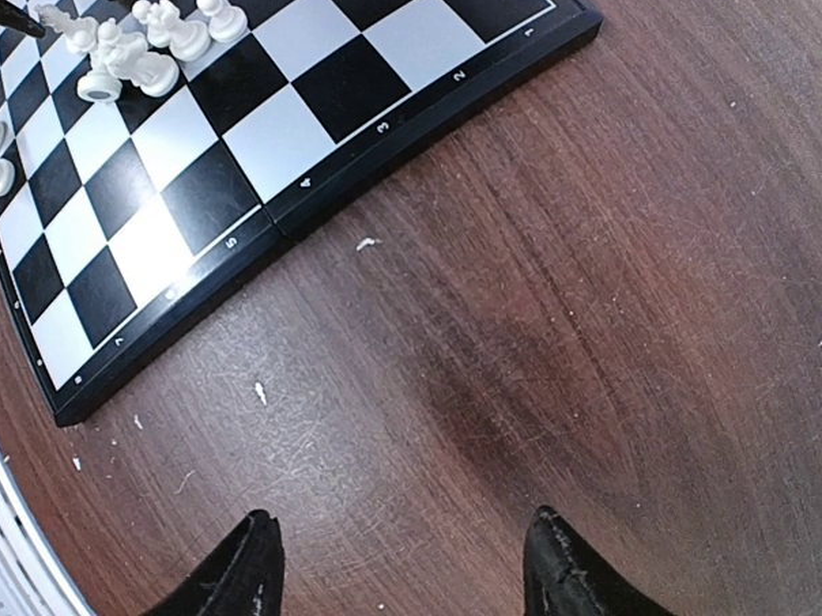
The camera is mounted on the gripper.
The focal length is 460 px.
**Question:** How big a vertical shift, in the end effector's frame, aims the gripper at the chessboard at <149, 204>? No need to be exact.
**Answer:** Up: 0.05 m

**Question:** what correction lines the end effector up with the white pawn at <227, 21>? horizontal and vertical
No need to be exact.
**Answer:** Left: 0.07 m; up: 0.12 m

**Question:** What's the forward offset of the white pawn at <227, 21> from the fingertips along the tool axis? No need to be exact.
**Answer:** 0.12 m

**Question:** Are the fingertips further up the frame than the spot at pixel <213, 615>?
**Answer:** Yes

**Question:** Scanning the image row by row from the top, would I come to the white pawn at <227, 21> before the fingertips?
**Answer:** Yes

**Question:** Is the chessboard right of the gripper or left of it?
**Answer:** Left

